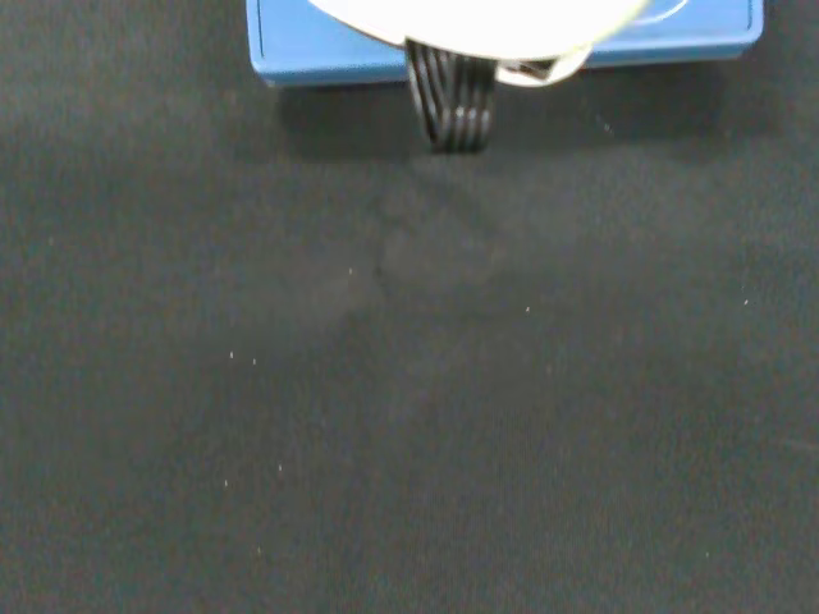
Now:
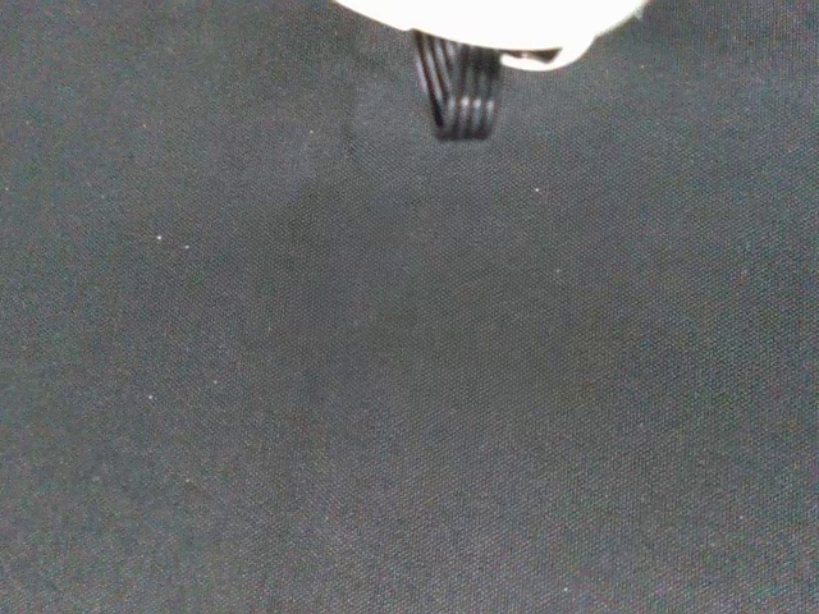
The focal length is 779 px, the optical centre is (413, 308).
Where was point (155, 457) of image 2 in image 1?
[228, 533]
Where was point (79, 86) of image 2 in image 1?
[160, 241]
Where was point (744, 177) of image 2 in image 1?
[674, 295]
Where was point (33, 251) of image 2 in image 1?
[124, 370]
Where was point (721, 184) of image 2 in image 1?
[658, 301]
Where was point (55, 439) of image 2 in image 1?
[143, 523]
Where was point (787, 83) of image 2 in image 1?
[698, 227]
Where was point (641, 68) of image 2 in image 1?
[591, 218]
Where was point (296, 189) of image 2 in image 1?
[335, 314]
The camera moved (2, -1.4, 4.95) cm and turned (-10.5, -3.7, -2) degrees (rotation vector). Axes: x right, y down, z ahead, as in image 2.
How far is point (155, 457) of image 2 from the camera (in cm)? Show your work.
Match in image 1: (228, 533)
Lens distortion: small
Without the rotation = (228, 533) rotated by (10.5, 3.7, 2) degrees = (281, 377)
Parallax in x = 281 - 155 = 126 px
Pixels from centre = 281 - 413 = -132 px
Depth = (focal length * move right - pixels from centre * move ahead) / parallax = (779 * 2 - (-132) * 4.95) / 126 = (1558 - (-653.4)) / 126 = 2211.4 / 126 = 17.6 cm
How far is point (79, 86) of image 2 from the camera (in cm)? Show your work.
Match in image 1: (160, 241)
Lens distortion: small
Without the rotation = (160, 241) rotated by (10.5, 3.7, 2) degrees = (212, 88)
Parallax in x = 212 - 79 = 133 px
Pixels from centre = 212 - 413 = -201 px
Depth = (focal length * move right - pixels from centre * move ahead) / parallax = (779 * 2 - (-201) * 4.95) / 133 = (1558 - (-994.95)) / 133 = 2552.95 / 133 = 19.2 cm
